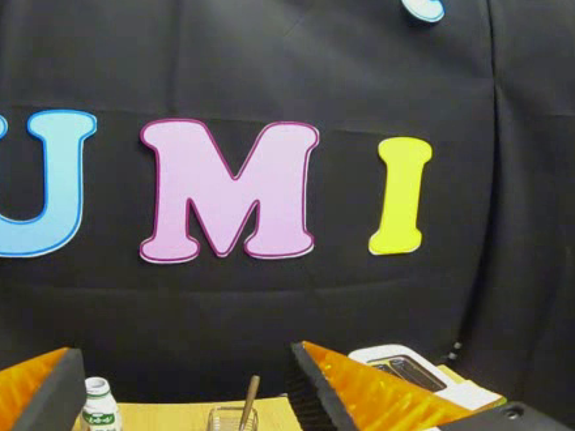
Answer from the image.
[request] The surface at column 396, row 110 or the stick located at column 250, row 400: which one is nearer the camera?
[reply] the stick located at column 250, row 400
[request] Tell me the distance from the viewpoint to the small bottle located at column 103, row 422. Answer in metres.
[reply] about 0.494 metres
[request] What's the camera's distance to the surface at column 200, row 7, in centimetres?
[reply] about 74.4 centimetres
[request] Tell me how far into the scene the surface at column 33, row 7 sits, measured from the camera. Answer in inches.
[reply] about 24.2 inches
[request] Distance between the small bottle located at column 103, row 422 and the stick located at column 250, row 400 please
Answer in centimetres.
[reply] about 23.1 centimetres
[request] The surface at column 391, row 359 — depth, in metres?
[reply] about 0.699 metres
